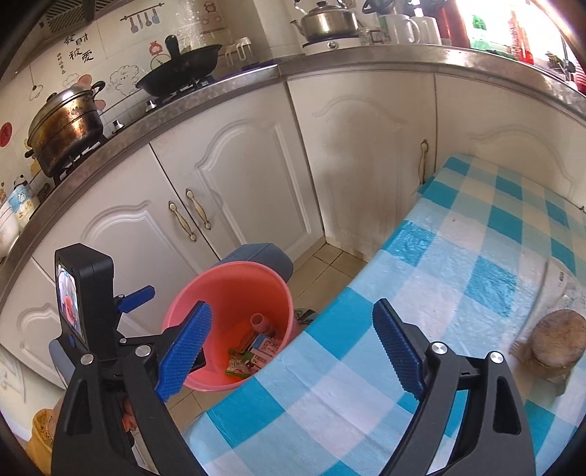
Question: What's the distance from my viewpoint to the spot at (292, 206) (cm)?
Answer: 77.0 cm

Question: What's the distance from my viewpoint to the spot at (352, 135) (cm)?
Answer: 52.0 cm

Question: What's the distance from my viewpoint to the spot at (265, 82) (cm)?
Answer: 49.6 cm

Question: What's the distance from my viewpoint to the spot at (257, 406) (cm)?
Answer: 13.7 cm

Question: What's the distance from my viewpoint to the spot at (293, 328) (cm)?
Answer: 27.4 cm

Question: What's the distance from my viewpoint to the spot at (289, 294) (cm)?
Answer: 29.9 cm

